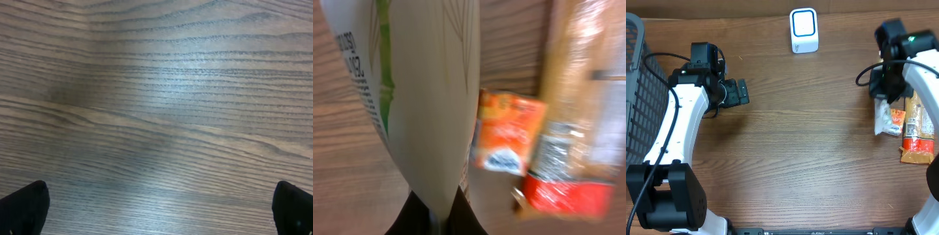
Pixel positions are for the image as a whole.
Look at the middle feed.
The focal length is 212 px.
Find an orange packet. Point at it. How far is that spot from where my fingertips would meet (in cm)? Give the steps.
Where the fingertips would meet: at (440, 194), depth: about 9.5 cm
Orange packet: at (508, 130), depth: about 19.3 cm
Forward = object depth - fingertip depth = 19.3 - 9.5 = 9.8 cm
Right of the fingertips: about 6.2 cm
Down from the fingertips: about -2.2 cm
Distance = sqrt(forward^2 + right^2 + down^2) = sqrt(9.8^2 + 6.2^2 + (-2.2)^2) = 11.8 cm
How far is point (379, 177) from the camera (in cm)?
23.8
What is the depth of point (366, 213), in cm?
25.5
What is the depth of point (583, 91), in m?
0.197
